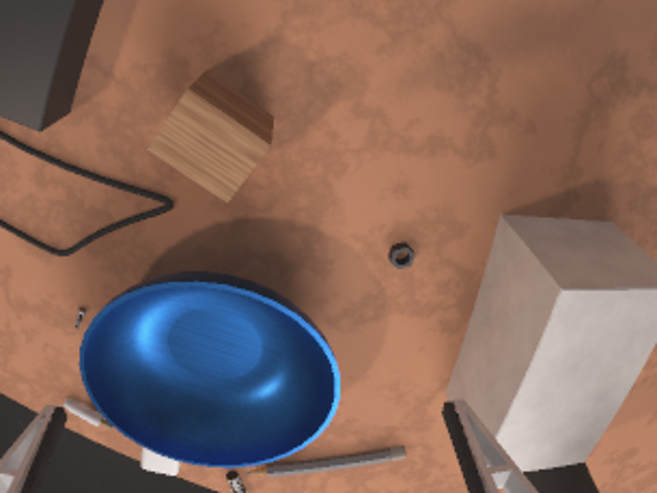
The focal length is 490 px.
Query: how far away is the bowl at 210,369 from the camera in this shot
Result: 12.1 inches
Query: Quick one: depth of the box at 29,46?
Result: 6.7 inches
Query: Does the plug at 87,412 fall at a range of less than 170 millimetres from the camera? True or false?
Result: false
